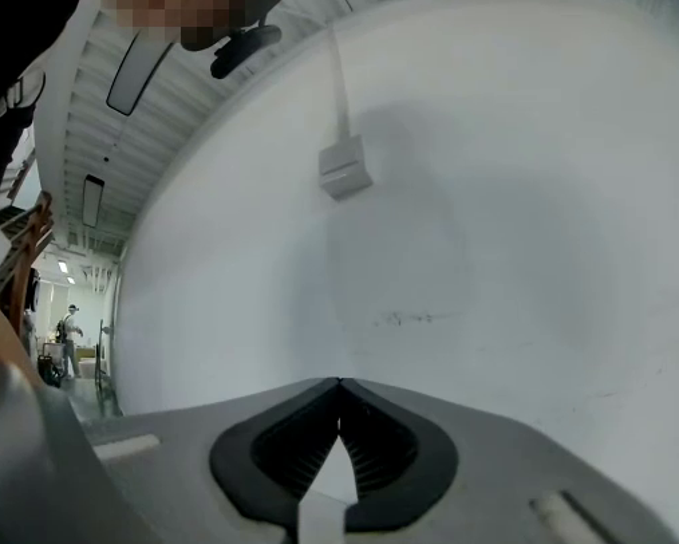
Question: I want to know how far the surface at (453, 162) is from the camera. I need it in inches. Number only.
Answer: 10.2

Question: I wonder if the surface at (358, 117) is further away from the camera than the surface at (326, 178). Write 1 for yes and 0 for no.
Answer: 1

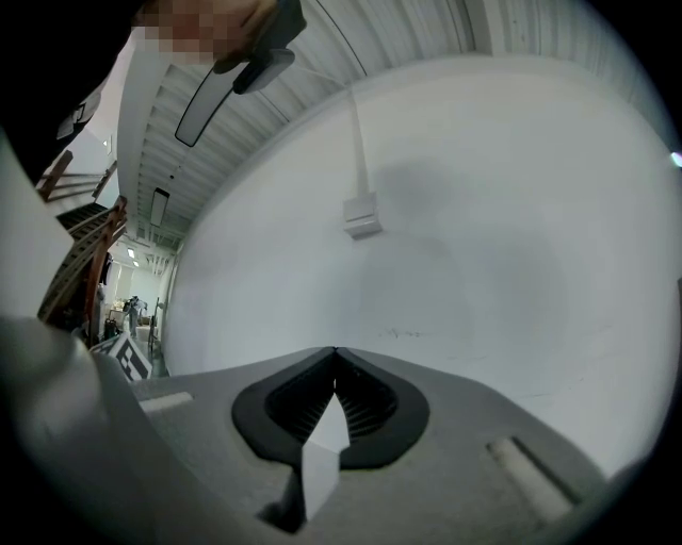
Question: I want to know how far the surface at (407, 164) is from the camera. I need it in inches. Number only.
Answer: 14.0

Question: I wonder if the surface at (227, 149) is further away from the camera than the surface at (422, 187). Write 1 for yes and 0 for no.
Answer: 1

